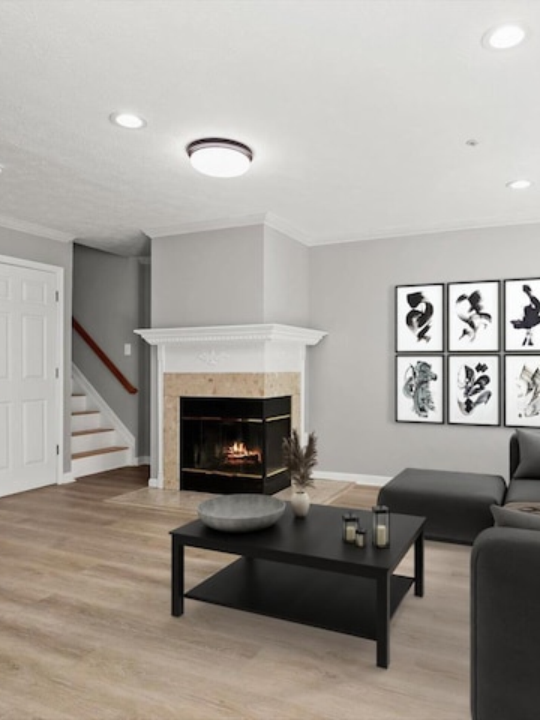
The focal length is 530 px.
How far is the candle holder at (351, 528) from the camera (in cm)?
243.8
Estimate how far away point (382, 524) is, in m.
2.365
